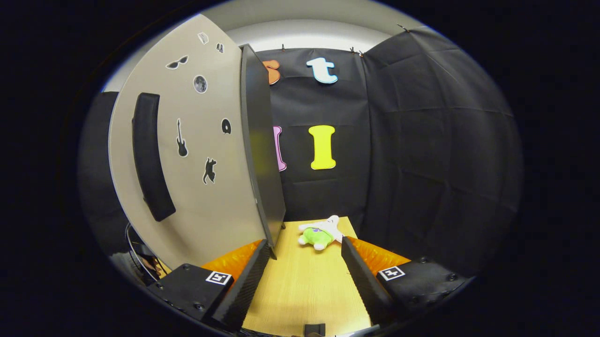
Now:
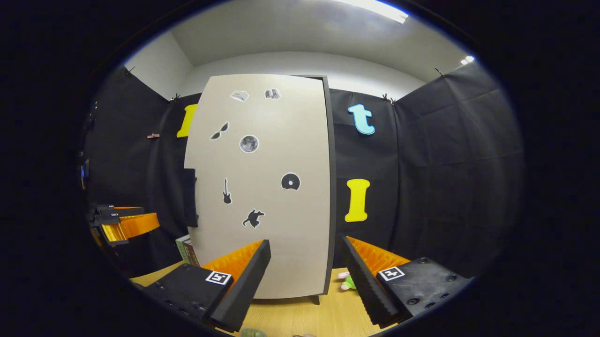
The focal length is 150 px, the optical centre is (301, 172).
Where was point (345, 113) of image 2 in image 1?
[304, 67]
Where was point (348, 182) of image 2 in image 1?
[311, 129]
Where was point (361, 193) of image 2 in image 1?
[326, 139]
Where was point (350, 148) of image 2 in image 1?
[312, 97]
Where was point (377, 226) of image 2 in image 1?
[347, 175]
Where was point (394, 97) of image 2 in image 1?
[363, 49]
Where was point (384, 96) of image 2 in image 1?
[351, 49]
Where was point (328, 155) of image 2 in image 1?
[240, 107]
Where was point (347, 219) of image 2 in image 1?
[313, 166]
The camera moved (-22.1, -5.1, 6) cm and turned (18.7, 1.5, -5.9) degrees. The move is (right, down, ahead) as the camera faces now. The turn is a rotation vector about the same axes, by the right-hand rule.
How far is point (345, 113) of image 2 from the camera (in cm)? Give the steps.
Match in image 1: (304, 67)
Lens distortion: too large to triangulate
Estimated depth ≈ 88.7 cm
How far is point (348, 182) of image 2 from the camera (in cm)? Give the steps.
Match in image 1: (311, 129)
Lens distortion: too large to triangulate
Estimated depth ≈ 83.0 cm
